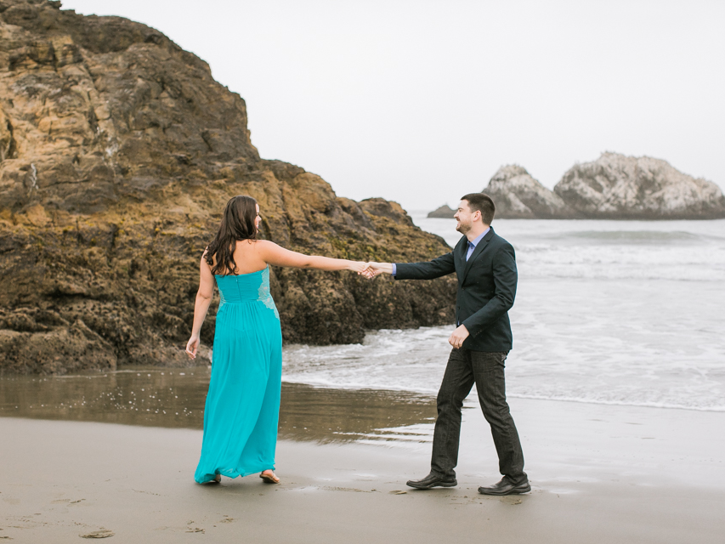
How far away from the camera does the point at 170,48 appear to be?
13.2 metres

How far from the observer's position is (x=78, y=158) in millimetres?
10415

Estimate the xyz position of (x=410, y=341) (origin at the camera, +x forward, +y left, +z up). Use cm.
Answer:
(1156, -84, -122)

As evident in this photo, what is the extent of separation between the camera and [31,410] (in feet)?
20.2

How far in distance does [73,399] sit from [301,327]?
4.88 meters

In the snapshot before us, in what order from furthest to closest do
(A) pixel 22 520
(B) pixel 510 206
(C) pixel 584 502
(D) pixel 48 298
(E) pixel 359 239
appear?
(B) pixel 510 206, (E) pixel 359 239, (D) pixel 48 298, (C) pixel 584 502, (A) pixel 22 520

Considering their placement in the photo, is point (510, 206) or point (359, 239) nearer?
point (359, 239)

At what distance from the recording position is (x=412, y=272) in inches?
179

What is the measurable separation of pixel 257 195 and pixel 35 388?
5.99m

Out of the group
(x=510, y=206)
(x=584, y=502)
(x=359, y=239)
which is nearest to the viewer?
(x=584, y=502)

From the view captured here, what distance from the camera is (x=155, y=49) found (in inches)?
503

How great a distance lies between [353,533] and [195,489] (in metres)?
1.20

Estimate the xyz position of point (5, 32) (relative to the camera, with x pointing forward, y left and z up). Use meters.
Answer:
(11.44, 6.28, 4.21)

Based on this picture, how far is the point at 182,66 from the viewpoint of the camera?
42.5 ft

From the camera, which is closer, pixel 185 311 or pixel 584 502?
pixel 584 502

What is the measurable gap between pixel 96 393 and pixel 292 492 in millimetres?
4012

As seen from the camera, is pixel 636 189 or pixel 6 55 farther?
pixel 636 189

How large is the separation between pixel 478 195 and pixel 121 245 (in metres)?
7.21

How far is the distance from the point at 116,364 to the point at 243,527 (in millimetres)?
6039

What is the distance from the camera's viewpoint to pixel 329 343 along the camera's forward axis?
36.7 ft

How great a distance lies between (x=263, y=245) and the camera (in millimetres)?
4213

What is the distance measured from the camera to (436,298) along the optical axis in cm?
1368

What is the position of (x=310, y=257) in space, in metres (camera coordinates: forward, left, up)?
(4.36, 0.35, 0.10)
